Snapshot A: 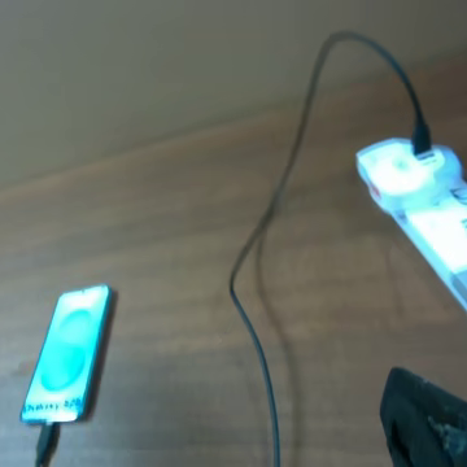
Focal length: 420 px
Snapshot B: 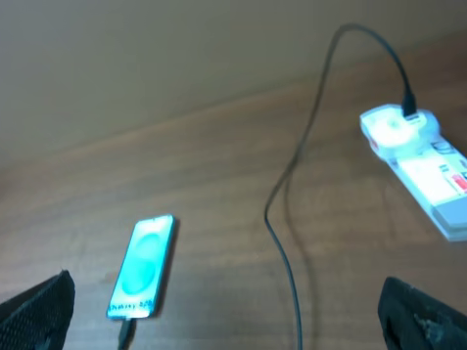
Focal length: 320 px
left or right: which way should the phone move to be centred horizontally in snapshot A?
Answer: right
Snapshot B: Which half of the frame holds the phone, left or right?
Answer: left
